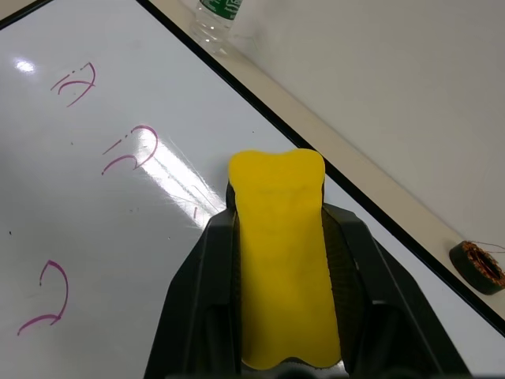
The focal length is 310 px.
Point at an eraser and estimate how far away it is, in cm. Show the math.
Position in the image: (280, 261)
Endpoints: (276, 154), (291, 356)
Size in the image = √((291 − 276)² + (356 − 154)²) = 203 px
Actual size ≈ 6.3 cm
Distance from the camera = focal length × actual size / size in the image = 310 × 6.3 / 203 = 9.6 cm
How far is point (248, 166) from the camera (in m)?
0.106
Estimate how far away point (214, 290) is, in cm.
6.4
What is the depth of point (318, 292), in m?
0.085
